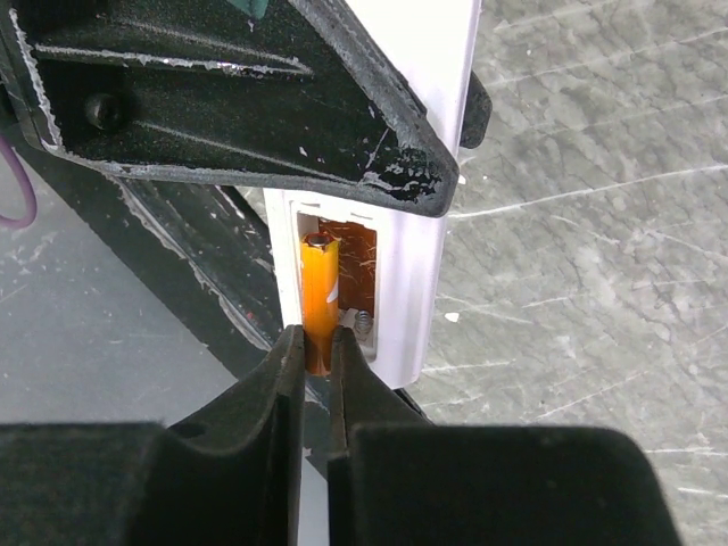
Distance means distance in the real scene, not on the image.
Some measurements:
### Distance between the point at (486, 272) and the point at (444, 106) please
Somewhere around 10.6in.

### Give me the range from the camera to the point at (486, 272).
It's about 13.9in away.

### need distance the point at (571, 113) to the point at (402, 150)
Straight line: 9.5in.

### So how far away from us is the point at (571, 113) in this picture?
Close to 11.5in.

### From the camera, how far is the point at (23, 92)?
I'd estimate 3.5in.

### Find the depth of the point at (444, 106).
Somewhere near 3.7in.

